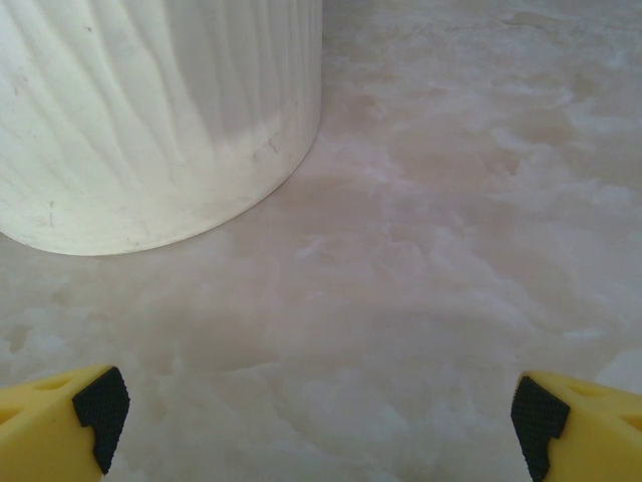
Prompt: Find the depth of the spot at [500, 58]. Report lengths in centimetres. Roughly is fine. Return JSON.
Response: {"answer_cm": 28}

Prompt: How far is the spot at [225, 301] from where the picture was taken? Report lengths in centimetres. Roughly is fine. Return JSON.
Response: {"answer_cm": 17}

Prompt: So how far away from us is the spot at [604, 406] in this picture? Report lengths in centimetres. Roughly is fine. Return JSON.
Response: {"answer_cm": 7}

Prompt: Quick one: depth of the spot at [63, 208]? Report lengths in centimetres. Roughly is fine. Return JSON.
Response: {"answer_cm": 17}

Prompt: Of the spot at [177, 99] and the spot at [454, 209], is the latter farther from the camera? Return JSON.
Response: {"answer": true}

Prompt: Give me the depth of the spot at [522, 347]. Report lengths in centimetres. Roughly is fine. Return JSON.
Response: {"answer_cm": 15}

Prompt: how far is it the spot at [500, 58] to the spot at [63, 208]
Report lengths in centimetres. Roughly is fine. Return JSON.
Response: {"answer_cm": 29}

